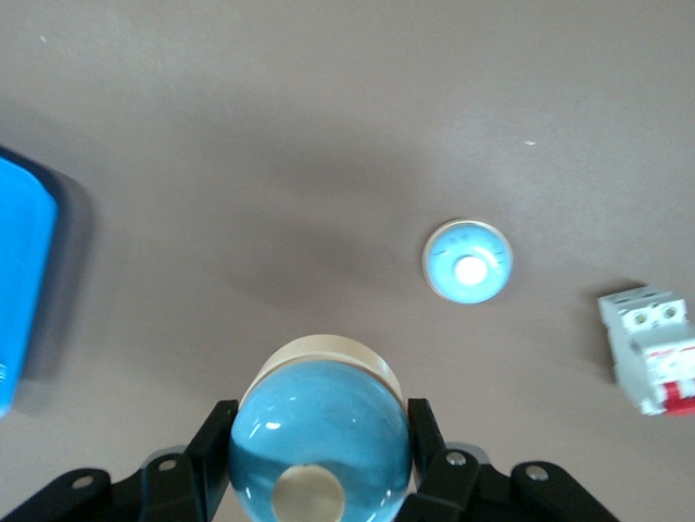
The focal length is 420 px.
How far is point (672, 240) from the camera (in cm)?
29.7
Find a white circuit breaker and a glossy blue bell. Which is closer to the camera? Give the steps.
White circuit breaker: at (652, 348), depth ≈ 25.6 cm
Glossy blue bell: at (320, 430), depth ≈ 11.6 cm
Comparison: 11.6 < 25.6
Closer to the camera: glossy blue bell
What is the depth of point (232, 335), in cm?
37.8
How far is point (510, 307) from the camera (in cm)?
32.8
